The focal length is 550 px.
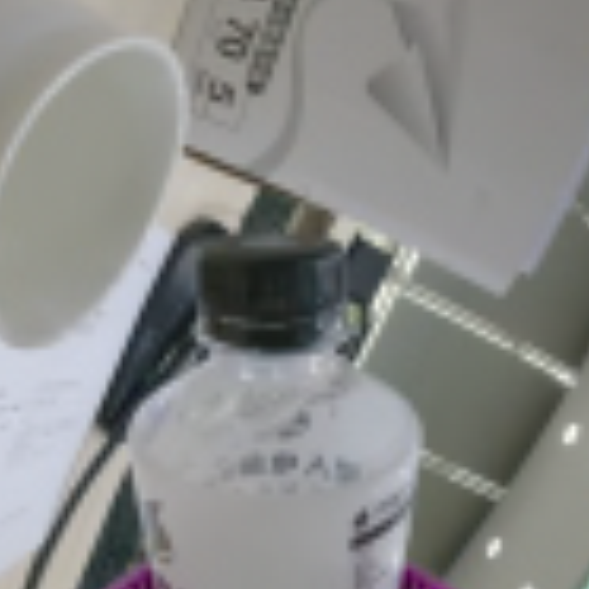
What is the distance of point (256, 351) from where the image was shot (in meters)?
0.095

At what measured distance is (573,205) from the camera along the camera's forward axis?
15.078 feet

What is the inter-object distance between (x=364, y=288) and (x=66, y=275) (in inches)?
177.98

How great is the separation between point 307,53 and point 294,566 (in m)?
0.242

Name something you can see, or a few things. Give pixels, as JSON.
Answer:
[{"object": "clear plastic water bottle", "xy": [256, 528]}]

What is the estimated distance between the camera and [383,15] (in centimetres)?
24.2

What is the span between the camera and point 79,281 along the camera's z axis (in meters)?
0.152

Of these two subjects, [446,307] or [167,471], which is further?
[446,307]

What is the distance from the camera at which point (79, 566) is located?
56.7cm

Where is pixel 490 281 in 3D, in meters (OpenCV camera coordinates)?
(0.101, -0.008, 0.273)

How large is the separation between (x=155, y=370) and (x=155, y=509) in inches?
14.91

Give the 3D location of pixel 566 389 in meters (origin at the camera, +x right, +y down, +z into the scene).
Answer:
(2.625, 0.862, 4.811)

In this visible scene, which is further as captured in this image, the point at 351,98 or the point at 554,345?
the point at 554,345

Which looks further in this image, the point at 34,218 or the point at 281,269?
the point at 34,218

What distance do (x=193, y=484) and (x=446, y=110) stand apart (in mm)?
223

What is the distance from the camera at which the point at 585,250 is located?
15.191 feet

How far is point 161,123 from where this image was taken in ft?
0.485

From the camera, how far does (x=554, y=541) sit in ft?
11.603
